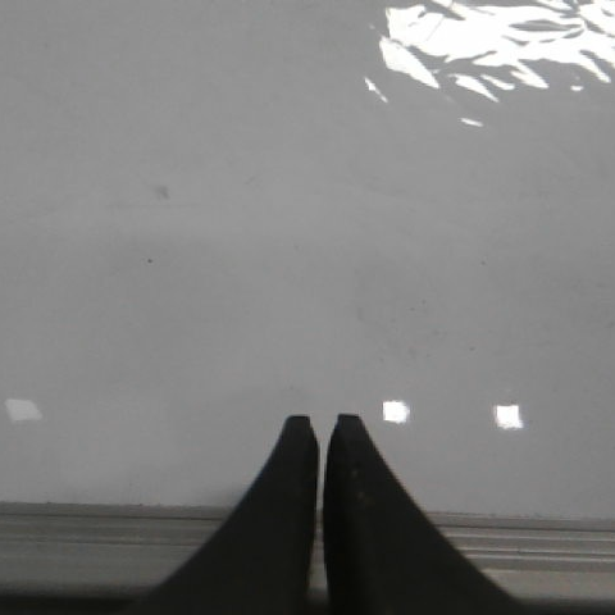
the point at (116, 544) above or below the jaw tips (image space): Below
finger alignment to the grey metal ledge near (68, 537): 0.057 metres left, 0.032 metres down
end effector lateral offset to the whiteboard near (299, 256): 0.005 metres left
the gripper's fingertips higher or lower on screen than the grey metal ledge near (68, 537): Higher
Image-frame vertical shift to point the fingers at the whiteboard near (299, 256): Up
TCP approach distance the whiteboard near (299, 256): 0.052 metres
